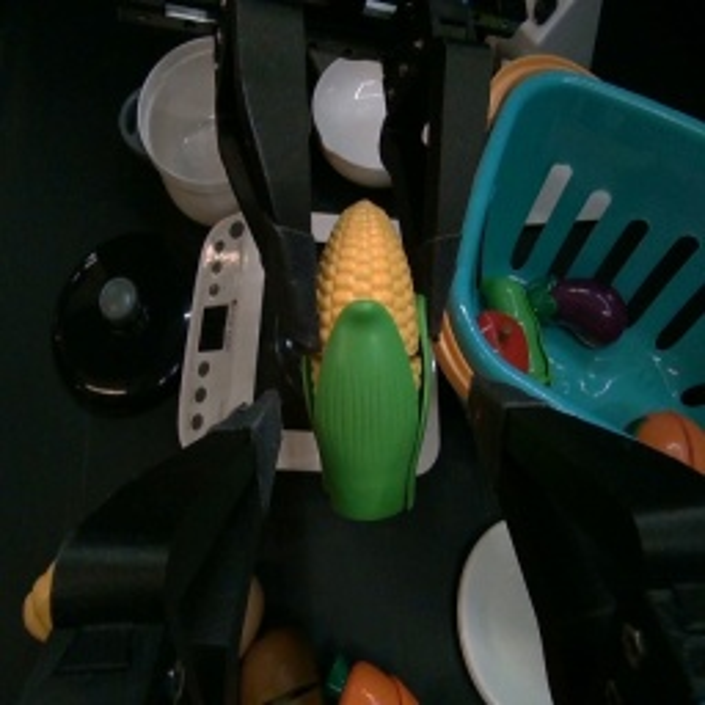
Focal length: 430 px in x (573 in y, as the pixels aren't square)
**Question:** Which of the two, the spot at pixel (34, 26) or the spot at pixel (213, 221), is further from the camera?
**Answer:** spot at pixel (34, 26)

**Question:** Depth of the spot at pixel (667, 92) from the viewer in millimeters? Digits only.
**Answer:** 493

**Question:** Estimate the camera's range to the spot at pixel (464, 480). Answer in millimeters. Digits only.
**Answer:** 342

**Question:** Does the spot at pixel (81, 210) or the spot at pixel (353, 563) sit farther from the camera?
**Answer:** spot at pixel (81, 210)

**Question:** Give me the depth of the spot at pixel (229, 218). Answer in millimeters. Digits only.
**Answer:** 364

**Question:** Give the 3D distance separating the spot at pixel (667, 92) and the spot at pixel (81, 210). Answer in millimeters. Digits only.
**Answer:** 638

